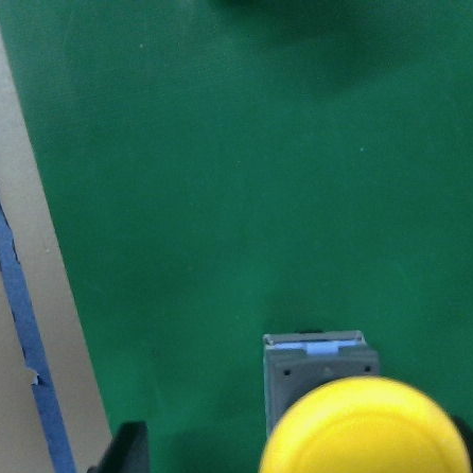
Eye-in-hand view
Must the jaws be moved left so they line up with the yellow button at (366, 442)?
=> No.
